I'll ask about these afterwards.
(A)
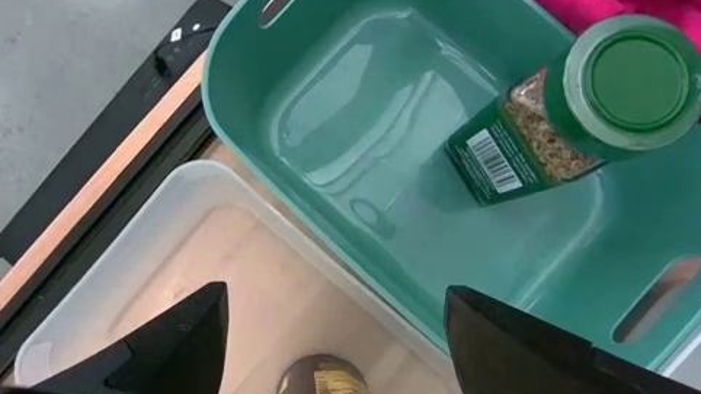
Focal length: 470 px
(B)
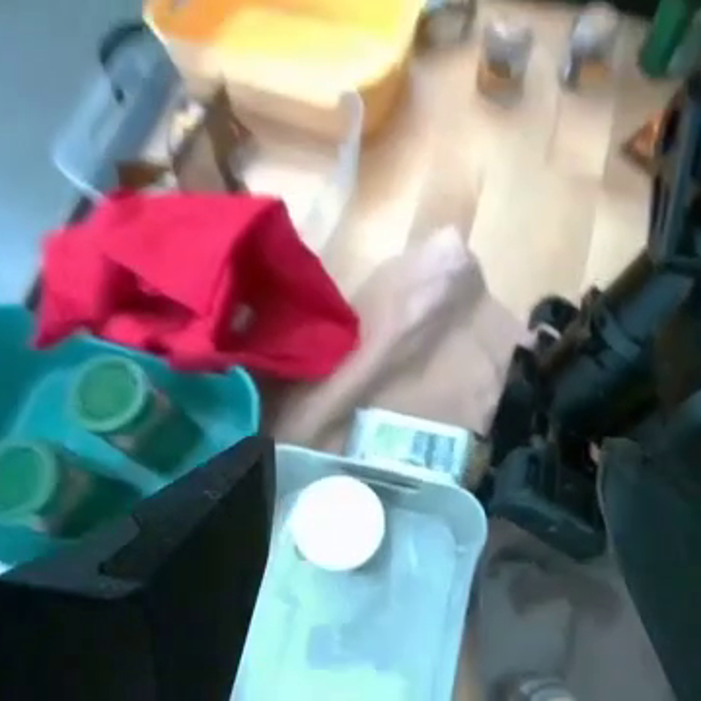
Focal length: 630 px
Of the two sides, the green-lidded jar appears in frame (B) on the left.
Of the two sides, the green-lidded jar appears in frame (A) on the right.
